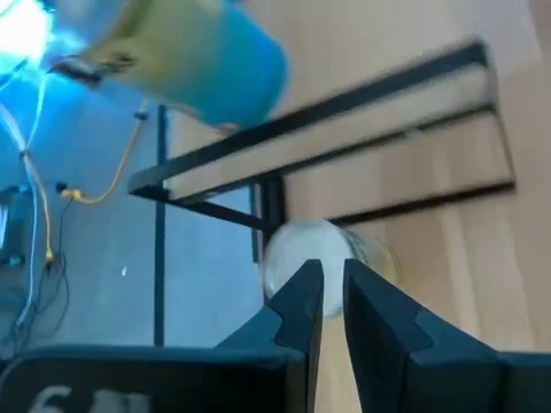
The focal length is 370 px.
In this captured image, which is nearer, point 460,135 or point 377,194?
point 460,135

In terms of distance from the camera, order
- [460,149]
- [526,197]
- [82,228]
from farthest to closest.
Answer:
[82,228], [460,149], [526,197]

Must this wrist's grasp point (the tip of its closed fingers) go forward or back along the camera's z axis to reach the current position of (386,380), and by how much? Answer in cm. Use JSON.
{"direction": "back", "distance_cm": 4.1}

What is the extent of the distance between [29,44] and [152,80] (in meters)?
4.059

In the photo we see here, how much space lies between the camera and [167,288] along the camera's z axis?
5.569ft

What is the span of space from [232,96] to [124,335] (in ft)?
6.138

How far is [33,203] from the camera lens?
8.810 feet

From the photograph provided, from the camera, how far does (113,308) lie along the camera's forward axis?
1898 millimetres

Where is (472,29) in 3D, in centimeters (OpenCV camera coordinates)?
(16.9, -15.2, 30.8)

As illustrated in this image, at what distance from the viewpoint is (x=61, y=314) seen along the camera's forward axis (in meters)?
2.167

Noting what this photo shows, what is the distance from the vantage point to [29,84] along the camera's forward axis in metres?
3.234

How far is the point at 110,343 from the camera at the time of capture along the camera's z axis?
72.78 inches

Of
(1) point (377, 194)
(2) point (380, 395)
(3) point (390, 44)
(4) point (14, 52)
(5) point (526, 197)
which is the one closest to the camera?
(2) point (380, 395)

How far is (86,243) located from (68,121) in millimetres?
1014

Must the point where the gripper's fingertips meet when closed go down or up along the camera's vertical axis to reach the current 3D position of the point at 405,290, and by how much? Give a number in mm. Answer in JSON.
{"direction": "down", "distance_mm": 48}

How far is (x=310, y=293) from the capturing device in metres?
0.080

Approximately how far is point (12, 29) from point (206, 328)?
3.787 metres

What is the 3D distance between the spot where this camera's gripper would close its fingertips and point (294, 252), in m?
0.142

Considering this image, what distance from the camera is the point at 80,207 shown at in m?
2.308

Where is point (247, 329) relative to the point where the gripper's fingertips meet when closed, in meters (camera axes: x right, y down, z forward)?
(-0.021, 0.001, -0.043)

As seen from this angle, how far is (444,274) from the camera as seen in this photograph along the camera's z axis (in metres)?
0.279

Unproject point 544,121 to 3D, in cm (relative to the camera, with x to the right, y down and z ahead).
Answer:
(19.9, -6.3, 26.1)

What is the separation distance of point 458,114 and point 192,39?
0.126m

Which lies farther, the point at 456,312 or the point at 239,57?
the point at 456,312

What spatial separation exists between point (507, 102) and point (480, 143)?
1.47 inches

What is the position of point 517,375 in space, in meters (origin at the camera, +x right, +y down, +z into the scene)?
(0.023, 0.016, 0.034)

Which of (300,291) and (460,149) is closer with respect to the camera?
(300,291)
